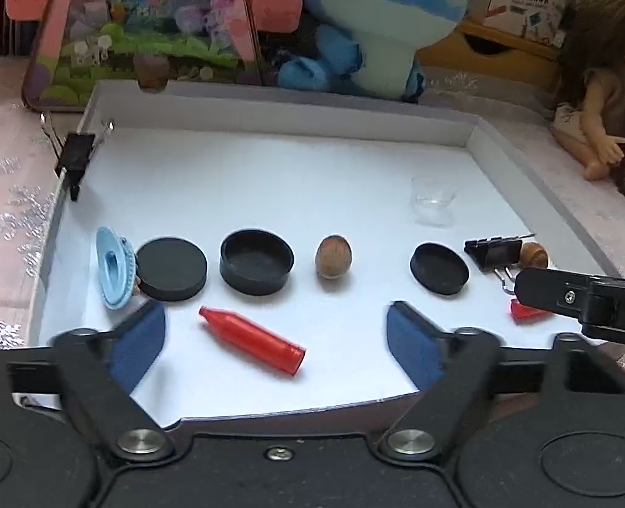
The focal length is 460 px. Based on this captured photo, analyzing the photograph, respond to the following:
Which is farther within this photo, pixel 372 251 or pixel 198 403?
pixel 372 251

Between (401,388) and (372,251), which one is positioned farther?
(372,251)

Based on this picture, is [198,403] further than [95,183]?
No

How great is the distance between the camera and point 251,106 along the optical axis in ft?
0.976

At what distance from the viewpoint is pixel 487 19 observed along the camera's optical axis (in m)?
0.433

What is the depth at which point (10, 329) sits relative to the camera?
156 millimetres

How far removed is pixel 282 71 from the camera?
12.11 inches

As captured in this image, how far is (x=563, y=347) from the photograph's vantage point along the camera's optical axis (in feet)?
0.301

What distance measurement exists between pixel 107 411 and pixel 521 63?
547mm

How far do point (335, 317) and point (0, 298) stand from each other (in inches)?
5.91

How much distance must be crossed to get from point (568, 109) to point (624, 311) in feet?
1.369

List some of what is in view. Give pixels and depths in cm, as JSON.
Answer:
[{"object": "nut", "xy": [333, 257], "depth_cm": 21.7}, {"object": "white tray", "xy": [282, 104], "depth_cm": 30.3}, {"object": "blue clip", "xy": [113, 268], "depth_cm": 18.1}, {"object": "red pointed cap", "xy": [252, 348], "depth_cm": 17.8}]

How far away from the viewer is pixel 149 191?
239 millimetres

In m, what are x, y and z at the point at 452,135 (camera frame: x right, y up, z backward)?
(0.117, 0.095, -0.359)

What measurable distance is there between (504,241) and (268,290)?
148 mm

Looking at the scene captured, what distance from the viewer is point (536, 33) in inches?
17.99

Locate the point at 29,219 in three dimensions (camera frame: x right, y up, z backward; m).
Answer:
(-0.141, 0.014, -0.199)

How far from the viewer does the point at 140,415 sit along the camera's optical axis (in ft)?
0.221
